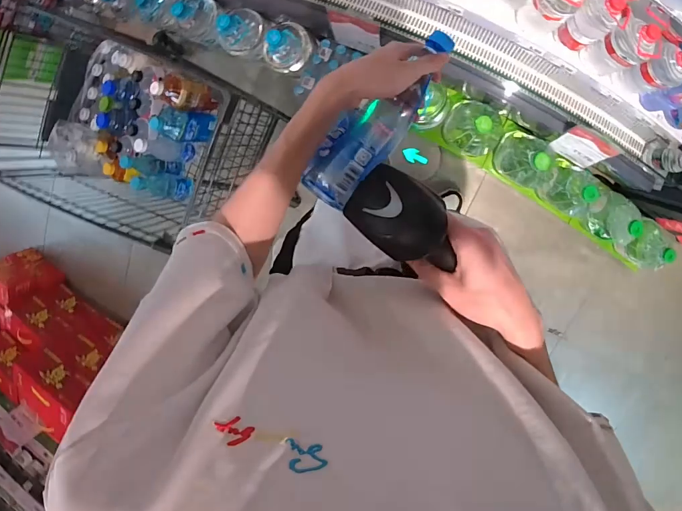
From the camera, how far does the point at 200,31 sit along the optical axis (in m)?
1.228

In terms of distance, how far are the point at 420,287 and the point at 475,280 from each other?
71 mm

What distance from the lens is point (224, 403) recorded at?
0.766 ft

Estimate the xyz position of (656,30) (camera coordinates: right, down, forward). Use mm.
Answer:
(603, -421, 519)

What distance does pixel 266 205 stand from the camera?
0.379 meters

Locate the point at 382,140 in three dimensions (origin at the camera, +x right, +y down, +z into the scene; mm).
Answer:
(42, -117, 410)

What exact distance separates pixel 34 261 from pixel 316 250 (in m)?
1.891

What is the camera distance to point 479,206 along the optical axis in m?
1.388

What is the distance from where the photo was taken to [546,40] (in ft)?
2.755

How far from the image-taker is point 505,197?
1376 millimetres

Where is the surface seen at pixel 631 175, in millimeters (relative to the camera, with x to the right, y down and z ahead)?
(887, -235, 1010)

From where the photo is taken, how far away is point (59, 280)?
1.637 m

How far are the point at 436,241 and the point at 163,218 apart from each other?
0.740 metres

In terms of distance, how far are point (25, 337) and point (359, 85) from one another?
1.731 meters

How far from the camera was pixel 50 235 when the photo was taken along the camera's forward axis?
173.5cm

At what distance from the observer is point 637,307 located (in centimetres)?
131.7
